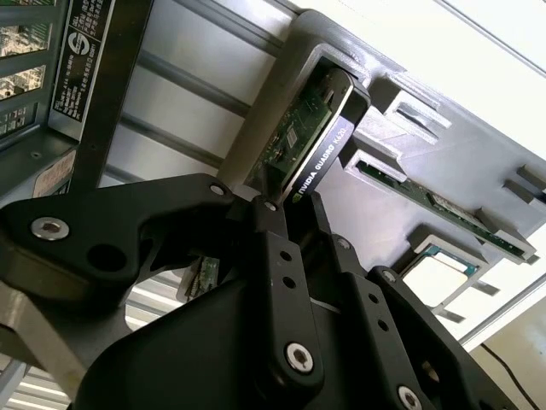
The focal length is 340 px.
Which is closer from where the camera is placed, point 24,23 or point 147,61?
point 24,23

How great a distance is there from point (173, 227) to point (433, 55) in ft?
0.56

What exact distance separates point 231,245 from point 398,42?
146mm

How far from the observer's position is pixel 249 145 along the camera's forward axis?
0.630ft

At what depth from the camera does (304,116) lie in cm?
14.8

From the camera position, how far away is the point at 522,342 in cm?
178.5

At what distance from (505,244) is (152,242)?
22.5 cm

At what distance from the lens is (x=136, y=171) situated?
0.22m

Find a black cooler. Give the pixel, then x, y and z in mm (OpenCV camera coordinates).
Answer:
[320, 145], at (19, -23, 134)

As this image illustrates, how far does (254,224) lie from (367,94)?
6.5cm

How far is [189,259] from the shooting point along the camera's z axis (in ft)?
0.37

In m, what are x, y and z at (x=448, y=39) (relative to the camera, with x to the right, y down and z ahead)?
(0.095, -0.089, 0.180)

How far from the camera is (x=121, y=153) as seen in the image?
0.22 m

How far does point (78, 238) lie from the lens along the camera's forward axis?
0.07 metres

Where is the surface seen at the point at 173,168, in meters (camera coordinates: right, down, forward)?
(-0.065, -0.023, 0.221)

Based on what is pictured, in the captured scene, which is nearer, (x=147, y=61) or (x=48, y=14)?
(x=48, y=14)

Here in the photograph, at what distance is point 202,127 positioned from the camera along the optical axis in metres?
0.21

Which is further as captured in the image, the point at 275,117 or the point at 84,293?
the point at 275,117
